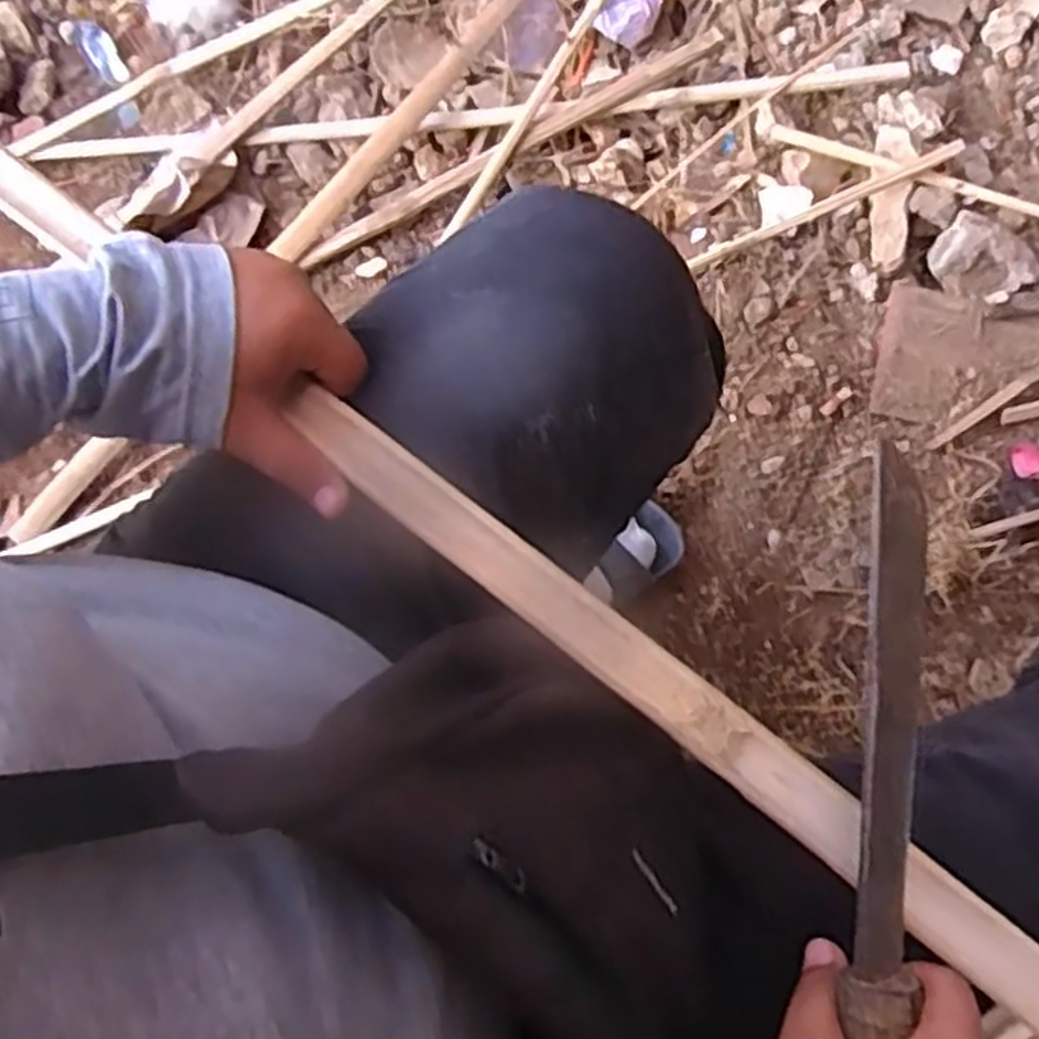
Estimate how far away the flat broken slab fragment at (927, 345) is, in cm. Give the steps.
Opposite edges: (919, 285), (919, 424)
Actual size ≈ 12.5 cm
Size in the image = 424 - 285 = 139 px
Focal length ≈ 920 px
Distance = focal length · actual size / size in the image = 920 · 12.5 / 139 = 82.7 cm
